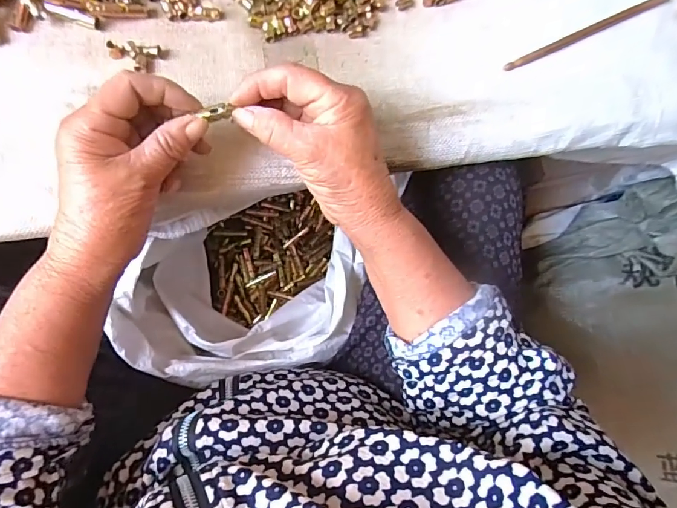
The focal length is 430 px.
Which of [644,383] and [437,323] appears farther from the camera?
[644,383]

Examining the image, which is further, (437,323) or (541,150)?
(541,150)

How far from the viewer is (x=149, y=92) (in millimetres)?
252

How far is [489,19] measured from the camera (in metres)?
0.38

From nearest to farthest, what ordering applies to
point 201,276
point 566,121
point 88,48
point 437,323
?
point 437,323, point 88,48, point 566,121, point 201,276

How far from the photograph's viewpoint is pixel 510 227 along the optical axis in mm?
375

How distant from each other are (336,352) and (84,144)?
11.07 inches

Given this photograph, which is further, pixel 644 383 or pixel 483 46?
pixel 644 383

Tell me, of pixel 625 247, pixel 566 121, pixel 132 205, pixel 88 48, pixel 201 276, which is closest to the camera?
pixel 132 205

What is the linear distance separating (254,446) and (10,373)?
0.15m

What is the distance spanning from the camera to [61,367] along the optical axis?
250mm

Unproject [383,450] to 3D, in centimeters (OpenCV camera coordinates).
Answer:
(2.6, 11.5, 24.8)

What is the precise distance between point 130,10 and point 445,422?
39.3cm

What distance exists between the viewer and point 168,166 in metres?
0.26

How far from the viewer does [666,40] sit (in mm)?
391

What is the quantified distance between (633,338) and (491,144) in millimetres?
452

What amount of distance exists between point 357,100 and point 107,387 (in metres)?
0.32

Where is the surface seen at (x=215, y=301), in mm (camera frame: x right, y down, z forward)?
(-151, 59, 524)

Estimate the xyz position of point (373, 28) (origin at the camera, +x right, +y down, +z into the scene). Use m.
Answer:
(0.029, -0.186, 0.359)

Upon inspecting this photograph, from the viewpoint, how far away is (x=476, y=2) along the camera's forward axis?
376mm

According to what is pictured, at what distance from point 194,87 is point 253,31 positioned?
0.216ft

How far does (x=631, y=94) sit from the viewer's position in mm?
372

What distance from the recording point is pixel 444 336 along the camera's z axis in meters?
0.29
